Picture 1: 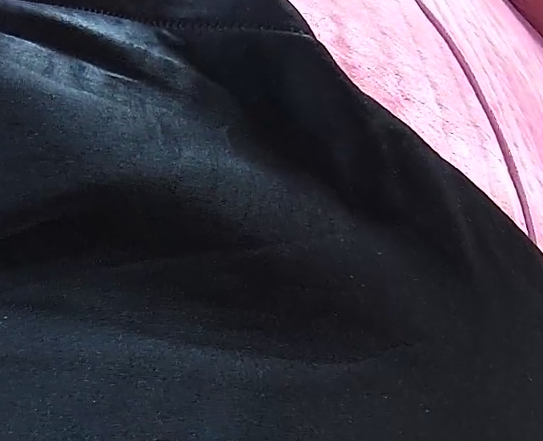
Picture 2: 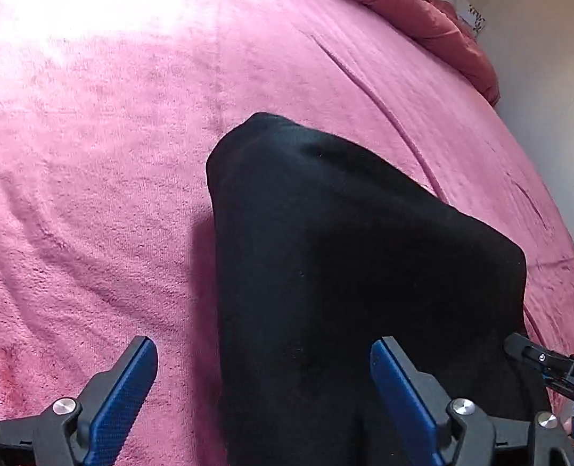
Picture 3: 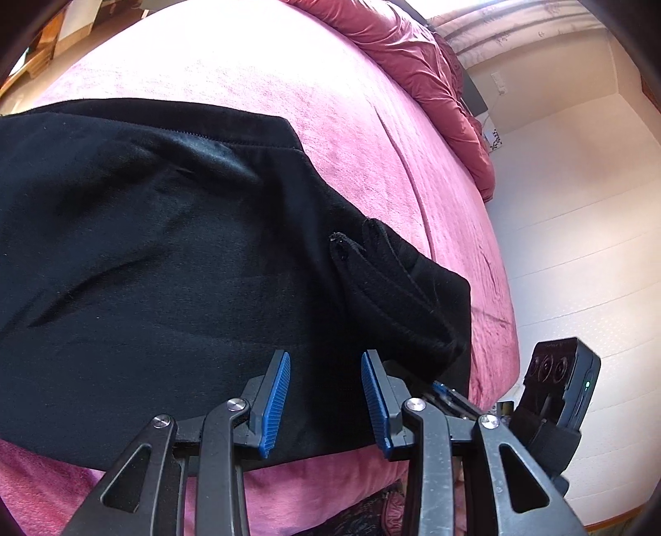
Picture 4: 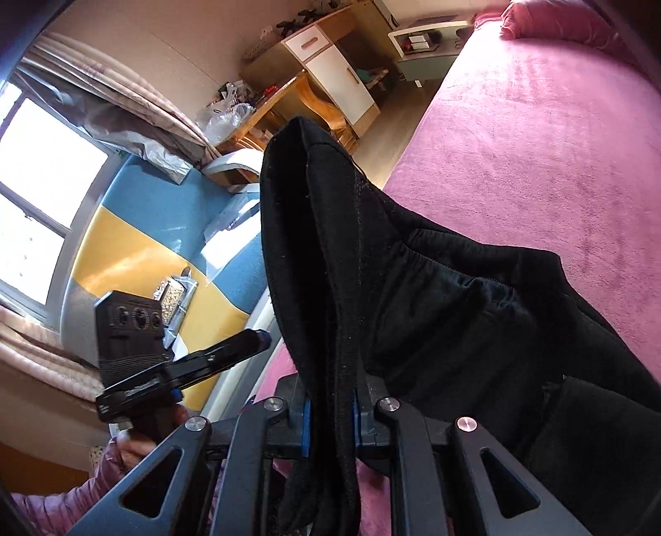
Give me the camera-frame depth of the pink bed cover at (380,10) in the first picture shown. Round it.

About 37 cm

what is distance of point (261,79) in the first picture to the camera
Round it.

About 20 cm

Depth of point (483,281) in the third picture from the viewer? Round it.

About 66 cm

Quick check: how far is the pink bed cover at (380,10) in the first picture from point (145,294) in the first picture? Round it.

About 33 cm

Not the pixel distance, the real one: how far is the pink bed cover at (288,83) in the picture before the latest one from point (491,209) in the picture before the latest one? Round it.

About 223 cm

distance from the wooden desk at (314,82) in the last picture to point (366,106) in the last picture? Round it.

About 38 cm

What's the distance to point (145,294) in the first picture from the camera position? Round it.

About 14 cm

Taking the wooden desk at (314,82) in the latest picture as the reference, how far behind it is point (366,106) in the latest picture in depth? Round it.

About 24 cm

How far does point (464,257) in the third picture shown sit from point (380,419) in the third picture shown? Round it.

About 56 cm

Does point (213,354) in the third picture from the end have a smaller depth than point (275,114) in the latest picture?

Yes

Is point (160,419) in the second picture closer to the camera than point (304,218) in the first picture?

Yes

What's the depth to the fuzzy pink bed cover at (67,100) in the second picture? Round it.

About 18 cm

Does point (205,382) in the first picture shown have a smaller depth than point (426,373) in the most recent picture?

Yes

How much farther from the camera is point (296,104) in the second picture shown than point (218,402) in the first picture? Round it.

15 cm

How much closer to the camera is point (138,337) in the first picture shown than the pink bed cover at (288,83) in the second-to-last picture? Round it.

12 cm

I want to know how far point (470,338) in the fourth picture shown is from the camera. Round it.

About 20 cm

